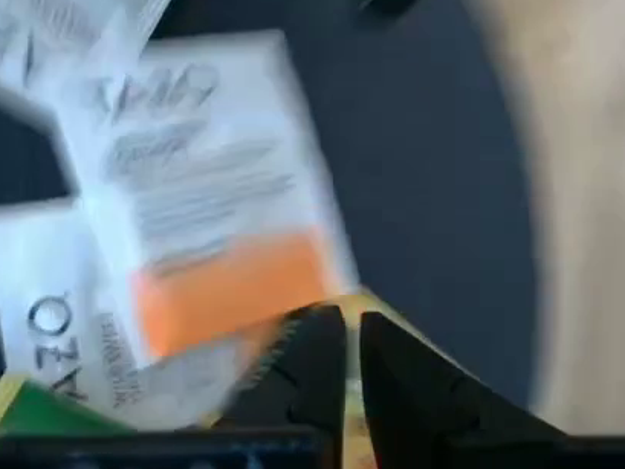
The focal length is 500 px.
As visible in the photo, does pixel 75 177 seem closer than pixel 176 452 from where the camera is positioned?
No

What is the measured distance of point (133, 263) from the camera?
0.134m

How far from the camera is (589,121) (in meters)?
0.253

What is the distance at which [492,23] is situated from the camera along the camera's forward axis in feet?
0.747

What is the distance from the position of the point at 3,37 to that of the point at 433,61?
0.152 m

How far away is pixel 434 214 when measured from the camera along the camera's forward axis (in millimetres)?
195

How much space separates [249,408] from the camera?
0.063 metres

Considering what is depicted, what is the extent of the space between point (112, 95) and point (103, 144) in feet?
0.048

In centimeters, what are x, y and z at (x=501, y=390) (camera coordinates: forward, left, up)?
(20.1, -7.8, -6.4)

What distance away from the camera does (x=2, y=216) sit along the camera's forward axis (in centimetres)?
12.5

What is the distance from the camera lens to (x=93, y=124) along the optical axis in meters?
0.136

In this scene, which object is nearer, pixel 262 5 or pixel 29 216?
pixel 29 216

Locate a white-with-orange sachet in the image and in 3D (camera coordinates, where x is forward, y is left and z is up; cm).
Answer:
(202, 194), at (14.5, 3.2, 1.2)

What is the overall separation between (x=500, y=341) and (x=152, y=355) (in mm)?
141

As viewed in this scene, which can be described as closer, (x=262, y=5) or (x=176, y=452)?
(x=176, y=452)

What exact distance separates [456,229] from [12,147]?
15.5 centimetres

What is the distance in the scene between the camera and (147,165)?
5.49 inches

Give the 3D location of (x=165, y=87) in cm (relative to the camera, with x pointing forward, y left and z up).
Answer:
(14.6, 4.3, 4.3)
